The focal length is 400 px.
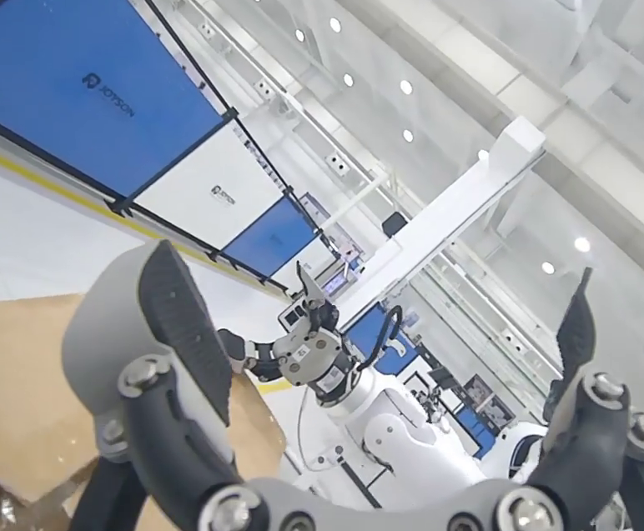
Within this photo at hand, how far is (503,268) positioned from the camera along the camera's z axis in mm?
6849

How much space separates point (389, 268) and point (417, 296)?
1662 mm

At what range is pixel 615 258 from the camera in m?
5.11

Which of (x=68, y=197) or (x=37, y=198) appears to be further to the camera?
(x=68, y=197)

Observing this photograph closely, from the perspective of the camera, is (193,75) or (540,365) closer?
(193,75)

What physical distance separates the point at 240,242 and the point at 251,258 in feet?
1.58

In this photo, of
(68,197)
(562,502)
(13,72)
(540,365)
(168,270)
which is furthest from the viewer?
(540,365)

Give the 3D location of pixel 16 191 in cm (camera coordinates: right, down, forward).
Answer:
(-158.2, -38.6, 222.2)

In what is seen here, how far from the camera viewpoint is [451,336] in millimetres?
6942

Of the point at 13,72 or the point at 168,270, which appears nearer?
the point at 168,270

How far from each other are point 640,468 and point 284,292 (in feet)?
20.67

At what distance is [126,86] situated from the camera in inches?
98.93

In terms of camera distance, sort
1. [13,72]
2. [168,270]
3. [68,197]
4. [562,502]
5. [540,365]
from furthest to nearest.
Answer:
[540,365] → [68,197] → [13,72] → [168,270] → [562,502]

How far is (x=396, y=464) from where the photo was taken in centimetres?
46.4

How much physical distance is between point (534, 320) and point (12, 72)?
277.26 inches

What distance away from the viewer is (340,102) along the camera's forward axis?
7329 millimetres

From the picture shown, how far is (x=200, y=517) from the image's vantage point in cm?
6.6

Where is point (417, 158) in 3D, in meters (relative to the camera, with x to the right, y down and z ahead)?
(1.729, -1.949, 7.049)

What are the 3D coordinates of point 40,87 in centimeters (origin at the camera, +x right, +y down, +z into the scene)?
(-149.9, -94.8, 223.6)

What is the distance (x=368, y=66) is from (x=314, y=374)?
22.953ft

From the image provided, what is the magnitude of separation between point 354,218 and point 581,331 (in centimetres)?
699.8

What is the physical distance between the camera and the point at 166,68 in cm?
256.9

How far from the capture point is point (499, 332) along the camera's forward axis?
6.71 meters
